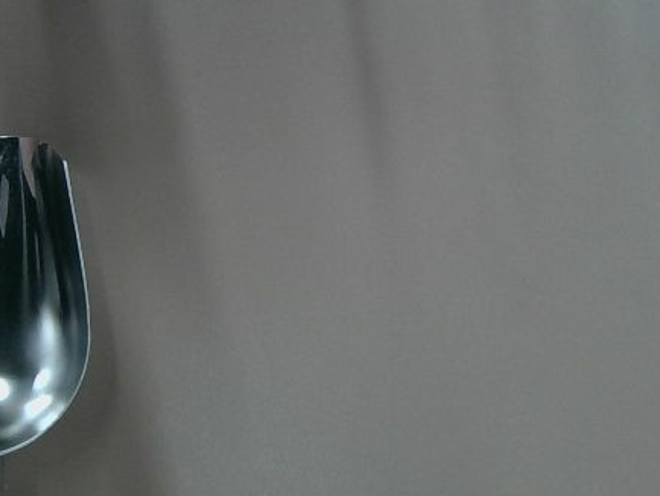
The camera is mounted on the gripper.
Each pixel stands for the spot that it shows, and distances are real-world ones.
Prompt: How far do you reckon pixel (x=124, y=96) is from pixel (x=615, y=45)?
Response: about 0.255 metres

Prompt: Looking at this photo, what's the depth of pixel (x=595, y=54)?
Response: about 0.369 metres

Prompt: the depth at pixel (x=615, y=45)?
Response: about 0.370 metres

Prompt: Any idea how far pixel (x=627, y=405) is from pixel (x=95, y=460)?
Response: about 0.279 metres

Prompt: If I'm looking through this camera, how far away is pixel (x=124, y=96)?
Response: about 0.346 metres

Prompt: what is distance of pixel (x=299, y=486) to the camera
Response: about 0.370 metres

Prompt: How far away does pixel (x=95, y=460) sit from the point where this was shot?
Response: about 0.359 metres

